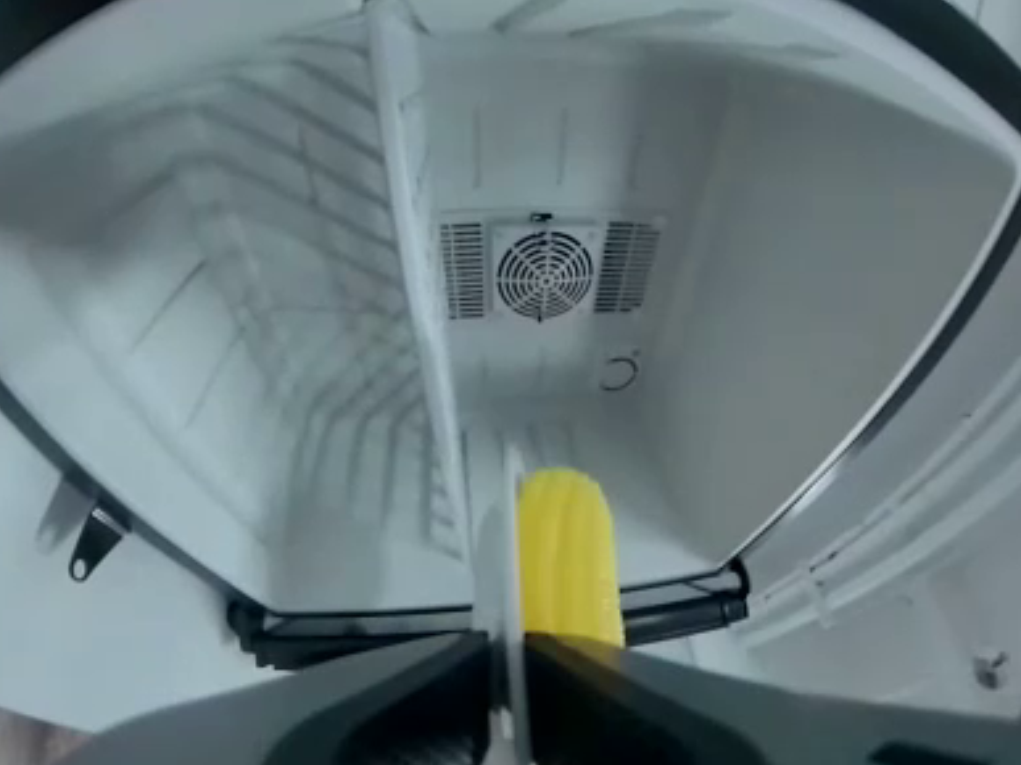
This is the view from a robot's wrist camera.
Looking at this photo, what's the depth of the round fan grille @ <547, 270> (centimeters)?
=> approx. 31 cm
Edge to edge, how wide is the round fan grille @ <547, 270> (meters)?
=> approx. 0.08 m
